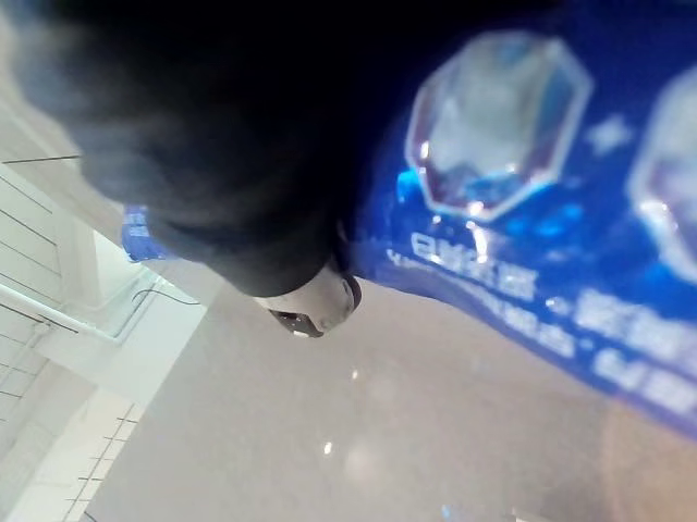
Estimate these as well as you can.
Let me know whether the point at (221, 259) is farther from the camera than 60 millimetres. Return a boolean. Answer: True
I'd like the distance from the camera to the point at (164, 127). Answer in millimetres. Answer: Roughly 68 millimetres.
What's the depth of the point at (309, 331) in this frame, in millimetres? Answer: Roughly 139 millimetres.
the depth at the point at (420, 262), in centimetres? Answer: Roughly 6.7 centimetres.
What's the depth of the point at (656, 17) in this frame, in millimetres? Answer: Roughly 36 millimetres.
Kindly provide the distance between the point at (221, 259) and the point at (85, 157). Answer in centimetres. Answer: Roughly 4.6 centimetres.
